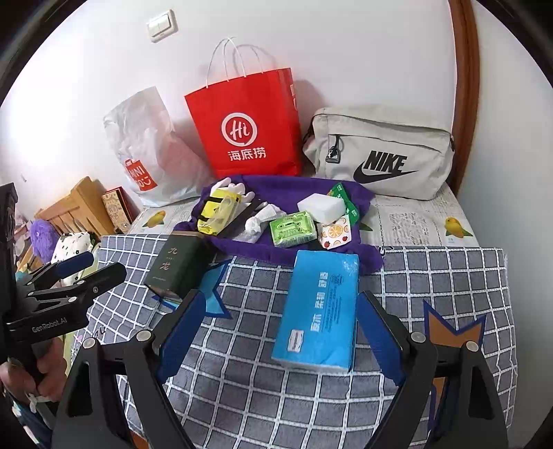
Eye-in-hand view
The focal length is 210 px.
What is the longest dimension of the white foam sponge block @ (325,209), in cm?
9cm
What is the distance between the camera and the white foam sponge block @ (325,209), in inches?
14in
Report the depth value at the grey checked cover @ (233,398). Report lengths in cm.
22cm
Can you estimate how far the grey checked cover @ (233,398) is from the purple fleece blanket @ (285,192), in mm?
420mm
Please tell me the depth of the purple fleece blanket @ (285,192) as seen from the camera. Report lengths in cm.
48cm
